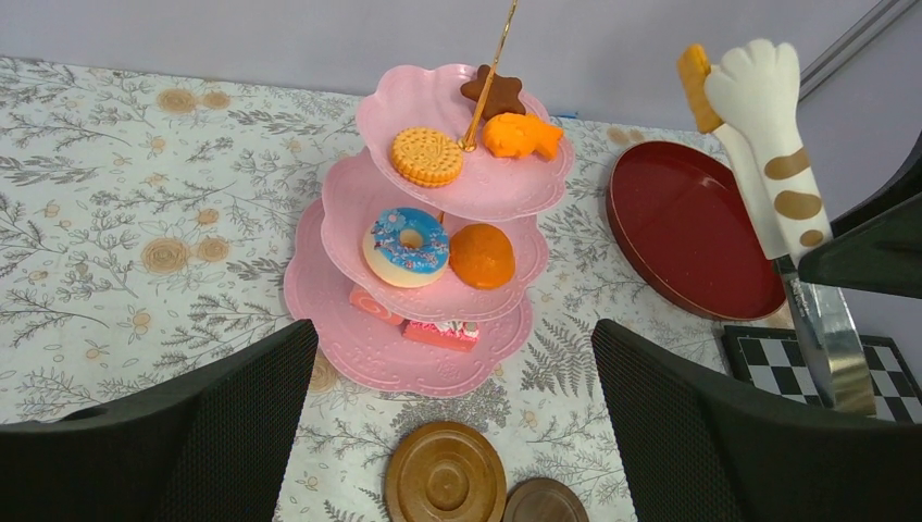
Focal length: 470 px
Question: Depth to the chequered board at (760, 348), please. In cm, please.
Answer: 58.3 cm or so.

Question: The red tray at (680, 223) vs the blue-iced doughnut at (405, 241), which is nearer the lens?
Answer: That's the blue-iced doughnut.

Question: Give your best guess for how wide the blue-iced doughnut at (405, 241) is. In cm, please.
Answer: 6.6 cm

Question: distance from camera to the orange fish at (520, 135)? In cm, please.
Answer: The camera is 33.4 cm from the orange fish at (520, 135).

